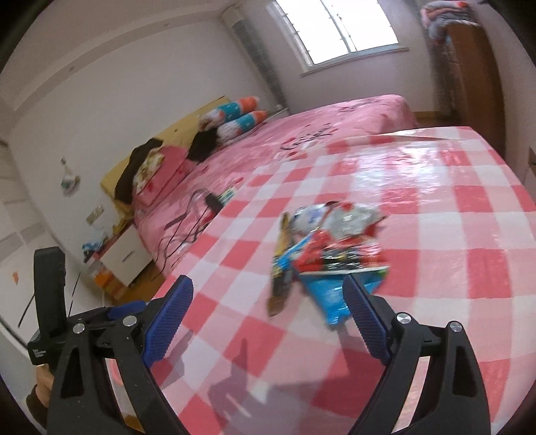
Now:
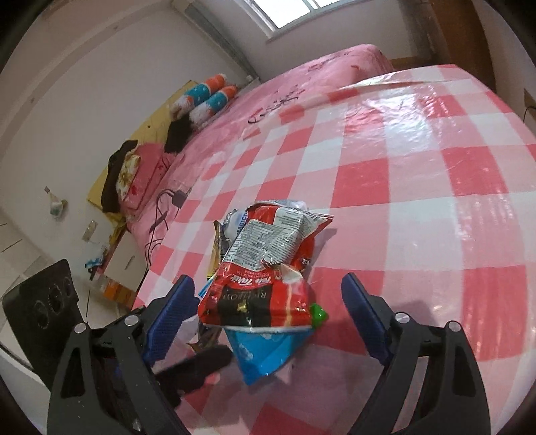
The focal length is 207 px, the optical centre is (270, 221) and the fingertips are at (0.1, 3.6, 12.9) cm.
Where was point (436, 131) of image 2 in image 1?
[450, 175]
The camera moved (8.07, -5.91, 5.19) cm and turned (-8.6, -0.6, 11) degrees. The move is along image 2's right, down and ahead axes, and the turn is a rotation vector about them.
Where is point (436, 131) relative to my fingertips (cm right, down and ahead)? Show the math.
In image 1: (450, 175)
Lens distortion: too large to triangulate
Depth by eye ≈ 14.3 cm
Right of the camera ≈ 16.8 cm
Down from the camera ≈ -9.2 cm
Offset = (right, down, depth) - fingertips = (16.8, -9.2, 14.3) - (0.1, 3.6, 12.9) = (16.7, -12.8, 1.4) cm
If I closed now, would that point be between the fingertips? no
